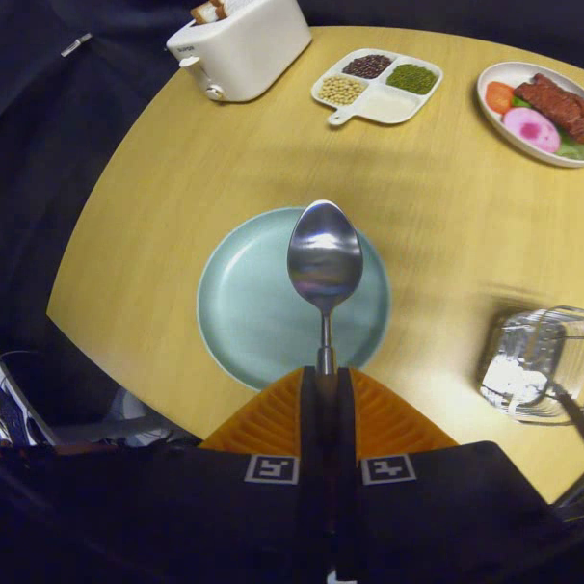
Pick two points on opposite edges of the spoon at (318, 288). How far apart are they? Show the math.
Physical size ≈ 3.1 cm
Edge pixels: (294, 288), (356, 288)
Apparent size = 356 − 294 = 62 px
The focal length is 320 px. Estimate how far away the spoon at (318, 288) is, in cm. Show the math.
Distance from the camera = focal length × physical size ÷ apparent size = 320 × 3.1 ÷ 62 = 16.0 cm
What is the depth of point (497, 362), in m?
0.228
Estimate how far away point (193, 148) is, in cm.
43.8
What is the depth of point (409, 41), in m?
0.428
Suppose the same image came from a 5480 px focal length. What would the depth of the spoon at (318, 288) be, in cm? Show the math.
Distance from the camera = focal length × physical size ÷ apparent size = 5480 × 3.1 ÷ 62 = 274.0 cm
